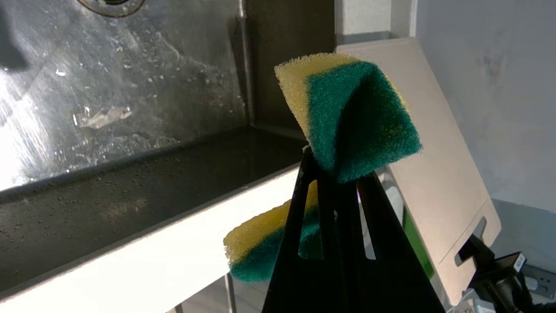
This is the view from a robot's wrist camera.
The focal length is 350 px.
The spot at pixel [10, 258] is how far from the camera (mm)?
Its depth is about 336 mm.
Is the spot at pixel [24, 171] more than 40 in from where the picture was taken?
No
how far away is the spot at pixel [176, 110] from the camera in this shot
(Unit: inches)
Estimated at 23.4 in.
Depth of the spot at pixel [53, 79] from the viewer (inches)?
It's 18.7 in away.
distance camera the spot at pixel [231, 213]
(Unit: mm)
Approximately 435 mm.
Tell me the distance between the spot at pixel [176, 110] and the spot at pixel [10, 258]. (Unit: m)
Roughly 0.320 m.
